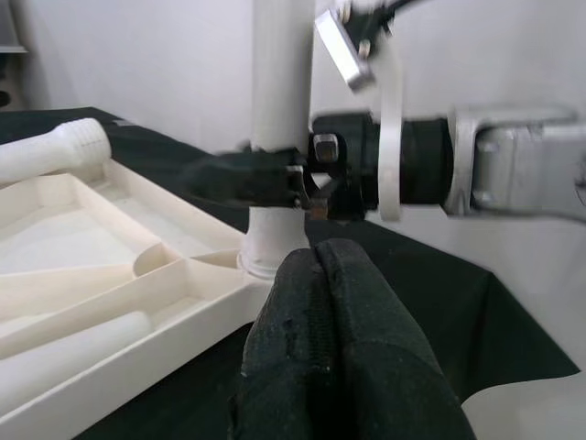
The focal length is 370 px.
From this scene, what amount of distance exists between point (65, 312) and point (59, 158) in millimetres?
235

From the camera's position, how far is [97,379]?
0.185 metres

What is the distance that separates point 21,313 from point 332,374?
0.251m

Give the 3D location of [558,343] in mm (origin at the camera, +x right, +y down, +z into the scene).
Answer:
(251, 119, 358)

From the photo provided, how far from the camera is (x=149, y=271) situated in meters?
0.270

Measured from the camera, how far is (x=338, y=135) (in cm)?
18.9

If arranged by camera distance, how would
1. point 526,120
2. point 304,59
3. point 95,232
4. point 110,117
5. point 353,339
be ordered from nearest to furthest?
point 353,339
point 526,120
point 304,59
point 95,232
point 110,117

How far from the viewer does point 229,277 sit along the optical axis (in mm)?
256

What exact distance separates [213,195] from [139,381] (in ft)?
0.364

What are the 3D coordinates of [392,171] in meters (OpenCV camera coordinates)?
(0.046, -0.023, 0.179)

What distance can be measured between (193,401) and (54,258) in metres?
0.179

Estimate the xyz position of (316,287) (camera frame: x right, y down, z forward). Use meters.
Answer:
(0.004, 0.013, 0.073)

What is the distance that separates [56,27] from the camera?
2.765 ft

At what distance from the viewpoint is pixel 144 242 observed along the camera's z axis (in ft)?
1.012

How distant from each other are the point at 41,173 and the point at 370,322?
0.420 metres

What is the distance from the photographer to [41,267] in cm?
28.7

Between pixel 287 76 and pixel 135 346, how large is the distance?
0.163m

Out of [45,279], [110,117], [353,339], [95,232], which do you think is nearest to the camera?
[353,339]

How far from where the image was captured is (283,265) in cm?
8.8

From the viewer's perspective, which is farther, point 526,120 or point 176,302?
point 176,302

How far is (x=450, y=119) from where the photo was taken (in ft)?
0.578

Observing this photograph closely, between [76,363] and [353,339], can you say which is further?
[76,363]

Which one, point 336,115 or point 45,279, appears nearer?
point 336,115
